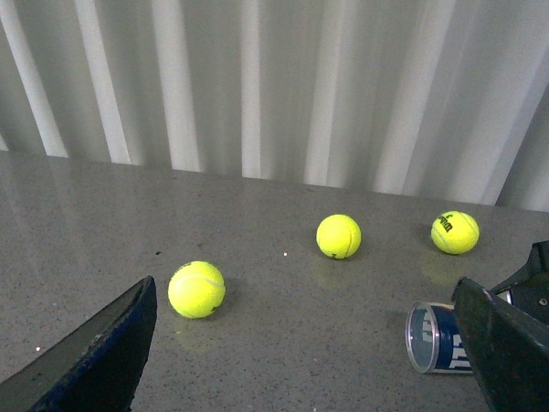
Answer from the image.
Which would the camera see as farther away: the grey table at pixel (68, 229) or the spot at pixel (343, 393)? Tell me briefly.
The grey table at pixel (68, 229), I'd say.

Estimate depth: the spot at pixel (106, 89). Answer in a sentence.
The spot at pixel (106, 89) sits about 28.3 inches away.

Between the spot at pixel (271, 60) and the spot at pixel (252, 409), which is at greater depth? Answer in a sentence.
It would be the spot at pixel (271, 60).

camera to the spot at pixel (384, 394) distance pls
Answer in a sentence.
It's about 14.5 inches away.

Tell me if the spot at pixel (133, 237) is beyond 50 inches from the camera. Yes or no?
No

